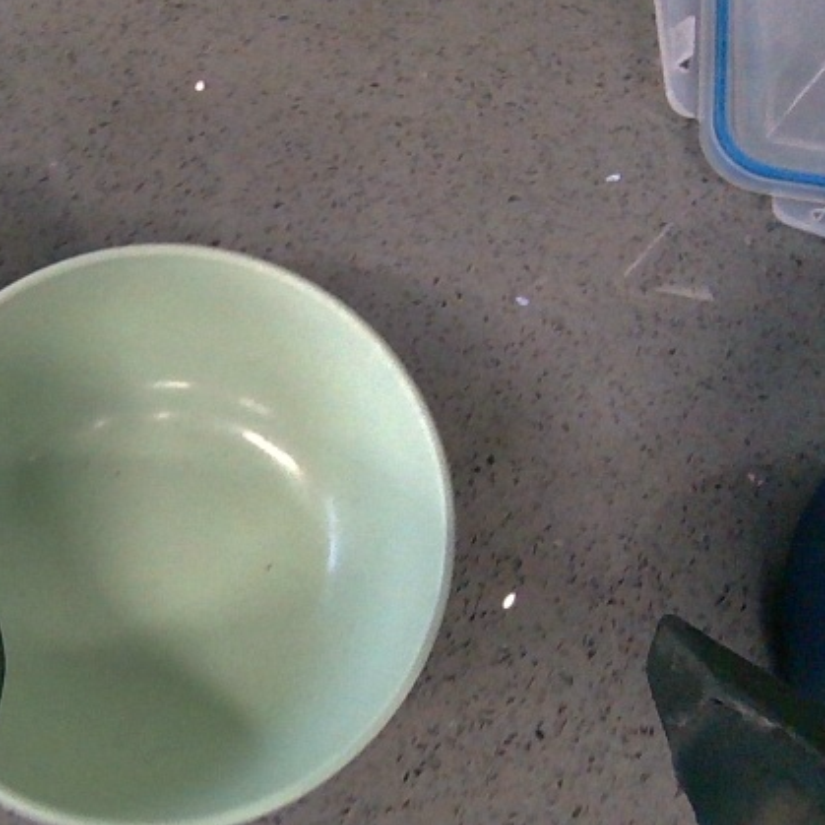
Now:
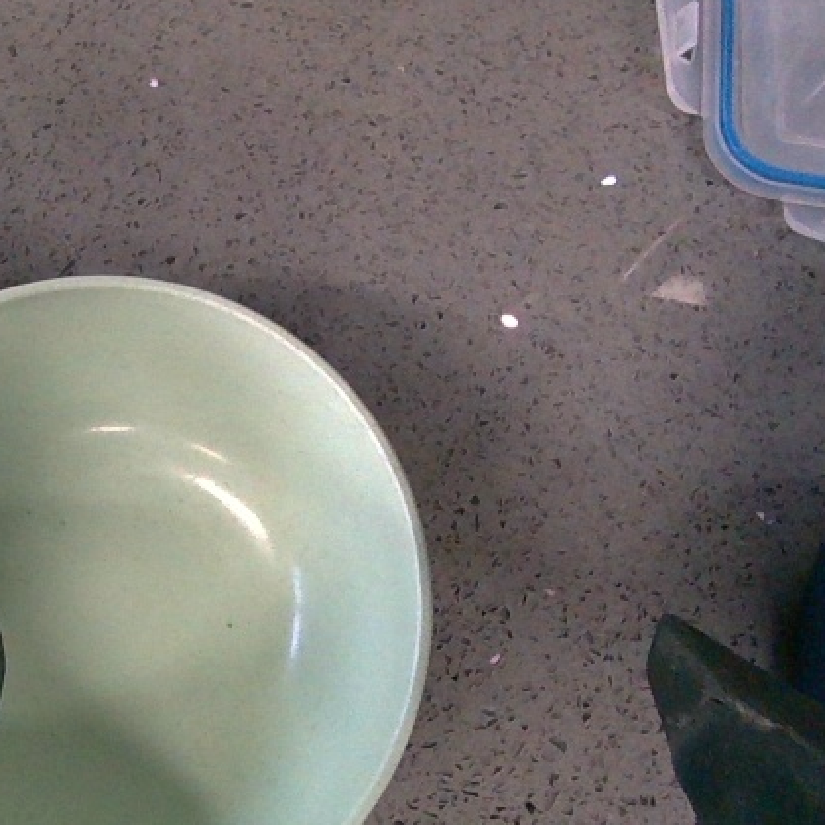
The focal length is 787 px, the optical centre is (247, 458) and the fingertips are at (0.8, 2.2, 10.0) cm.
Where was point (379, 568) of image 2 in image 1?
[408, 504]
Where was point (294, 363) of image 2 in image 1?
[334, 323]
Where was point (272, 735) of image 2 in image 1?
[308, 658]
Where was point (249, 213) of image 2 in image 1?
[286, 203]
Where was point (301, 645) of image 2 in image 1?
[334, 582]
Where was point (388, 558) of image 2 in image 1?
[417, 493]
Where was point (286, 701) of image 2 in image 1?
[320, 631]
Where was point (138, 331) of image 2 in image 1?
[192, 296]
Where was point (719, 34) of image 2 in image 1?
[714, 45]
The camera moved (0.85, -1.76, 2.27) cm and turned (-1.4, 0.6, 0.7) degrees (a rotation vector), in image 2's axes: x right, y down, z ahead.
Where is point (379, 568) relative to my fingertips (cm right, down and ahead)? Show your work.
In image 1: (408, 504)
Lens distortion: small
With the camera's turn undone = (408, 504) rotated by (1.4, -0.6, -0.7) degrees = (400, 483)
Shift in y = 483 - 568 = -85 px
Pixels from centre = 483 - 458 = 25 px
Depth = (focal length × move down - pixels from centre × move ahead) / shift = (787 × (-1.76) - 25 × 2.27) / (-85) = (-1385.12 - 56.75) / (-85) = -1441.87 / (-85) = 17.0 cm
Right of the camera = (x - centre x) × depth / focal length = (379 - 247) × 17.0 / 787 = 2.9 cm
Down from the camera = (y - centre y) × depth / focal length = (568 - 458) × 17.0 / 787 = 2.4 cm
From the fingertips = (right, down, depth) - fingertips = (2.9, 2.4, 17.0) - (0.8, 2.2, 10.0) = (2.1, 0.2, 7.0) cm
Between the fingers? no
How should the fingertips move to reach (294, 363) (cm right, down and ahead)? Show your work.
In image 1: (334, 323)
Lens distortion: small
With the camera's turn undone = (334, 323) rotated by (1.4, -0.6, -0.7) degrees = (324, 302)
Shift in y = 302 - 363 = -61 px
Pixels from centre = 302 - 458 = -156 px
Depth = (focal length × move down - pixels from centre × move ahead) / shift = (787 × (-1.76) - (-156) × 2.27) / (-61) = (-1385.12 - (-354.12)) / (-61) = -1031 / (-61) = 16.9 cm
Right of the camera = (x - centre x) × depth / focal length = (294 - 247) × 16.9 / 787 = 1.0 cm
Down from the camera = (y - centre y) × depth / focal length = (363 - 458) × 16.9 / 787 = -2.0 cm
From the fingertips = (right, down, depth) - fingertips = (1.0, -2.0, 16.9) - (0.8, 2.2, 10.0) = (0.2, -4.2, 6.9) cm
Between the fingers? no
